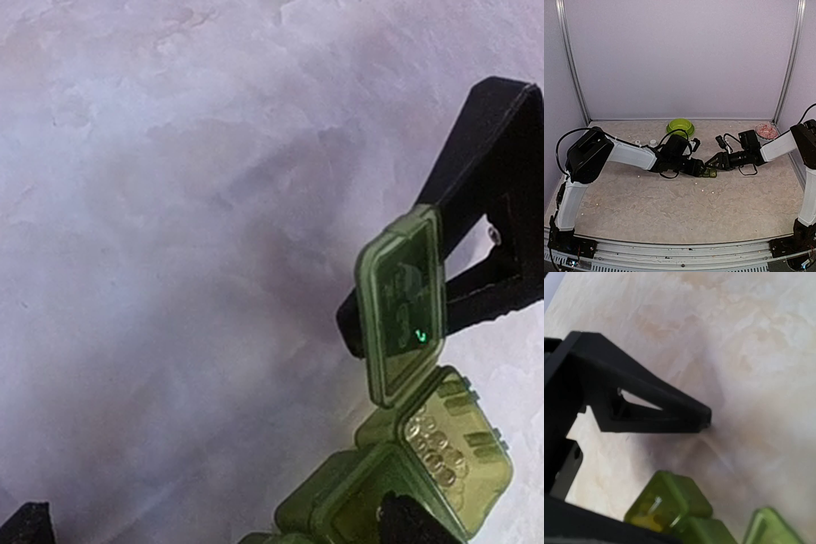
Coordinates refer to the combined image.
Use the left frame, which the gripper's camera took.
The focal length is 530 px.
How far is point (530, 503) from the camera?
15.4 cm

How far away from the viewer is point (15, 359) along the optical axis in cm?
10.3

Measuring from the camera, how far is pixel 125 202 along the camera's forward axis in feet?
0.420

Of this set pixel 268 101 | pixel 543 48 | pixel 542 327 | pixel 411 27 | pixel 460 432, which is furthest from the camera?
pixel 543 48

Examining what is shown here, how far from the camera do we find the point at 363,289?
10.2 cm

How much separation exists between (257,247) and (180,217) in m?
0.022

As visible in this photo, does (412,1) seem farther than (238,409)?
Yes

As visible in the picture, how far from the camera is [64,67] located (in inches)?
5.28

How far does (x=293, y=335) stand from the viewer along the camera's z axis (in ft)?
0.445

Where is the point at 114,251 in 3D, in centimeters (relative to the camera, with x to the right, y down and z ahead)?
(-3.8, -0.5, 12.2)

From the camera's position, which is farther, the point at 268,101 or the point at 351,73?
the point at 351,73

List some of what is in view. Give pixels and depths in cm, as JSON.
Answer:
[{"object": "pill box", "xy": [344, 498], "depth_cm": 9.8}, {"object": "raised end lid", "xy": [399, 304], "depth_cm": 10.8}]

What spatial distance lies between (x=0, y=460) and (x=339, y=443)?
0.269 feet

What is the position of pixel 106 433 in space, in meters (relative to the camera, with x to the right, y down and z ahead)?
(-0.035, 0.035, 0.106)

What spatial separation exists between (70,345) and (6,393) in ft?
0.059

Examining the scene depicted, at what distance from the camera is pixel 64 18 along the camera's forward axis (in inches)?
5.53

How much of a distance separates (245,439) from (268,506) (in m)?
0.017

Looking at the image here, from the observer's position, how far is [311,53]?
7.14 inches
